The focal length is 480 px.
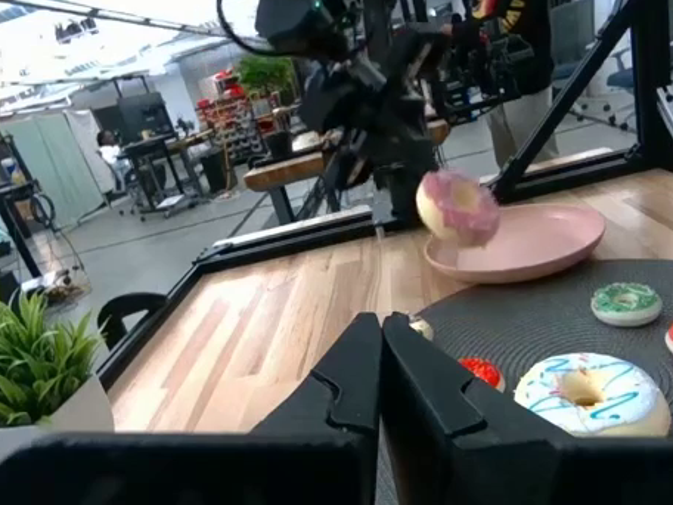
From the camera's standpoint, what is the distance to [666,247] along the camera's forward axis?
476mm

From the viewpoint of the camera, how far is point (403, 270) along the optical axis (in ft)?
2.003

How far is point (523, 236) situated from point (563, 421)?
0.329 metres

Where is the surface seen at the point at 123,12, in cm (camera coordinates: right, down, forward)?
(-194.5, -218.7, 436.7)

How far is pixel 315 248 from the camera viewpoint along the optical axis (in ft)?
2.626

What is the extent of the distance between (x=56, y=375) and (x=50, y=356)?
0.74 inches

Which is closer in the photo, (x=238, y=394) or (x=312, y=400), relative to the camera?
(x=312, y=400)

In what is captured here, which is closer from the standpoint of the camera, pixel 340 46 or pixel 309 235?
pixel 340 46

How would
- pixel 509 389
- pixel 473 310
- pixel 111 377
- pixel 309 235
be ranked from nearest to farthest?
pixel 509 389, pixel 473 310, pixel 111 377, pixel 309 235

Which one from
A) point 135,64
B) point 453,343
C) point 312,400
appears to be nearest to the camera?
point 312,400

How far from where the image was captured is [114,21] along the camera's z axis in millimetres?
4372

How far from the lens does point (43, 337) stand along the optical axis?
40.2 centimetres

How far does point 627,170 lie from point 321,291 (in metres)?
0.483

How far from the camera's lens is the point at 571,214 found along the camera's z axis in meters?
0.549

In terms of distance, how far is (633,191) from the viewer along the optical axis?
633 millimetres

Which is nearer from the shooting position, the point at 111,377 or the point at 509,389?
the point at 509,389

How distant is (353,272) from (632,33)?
0.496 metres

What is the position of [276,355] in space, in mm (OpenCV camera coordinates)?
(-63, 108, 504)

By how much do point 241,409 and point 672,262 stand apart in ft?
1.393

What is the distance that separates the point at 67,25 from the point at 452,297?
4.987m

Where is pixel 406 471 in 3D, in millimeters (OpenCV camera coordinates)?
(12, 36, 78)

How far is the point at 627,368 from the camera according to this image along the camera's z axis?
29.6 cm

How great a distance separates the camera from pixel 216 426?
16.41 inches
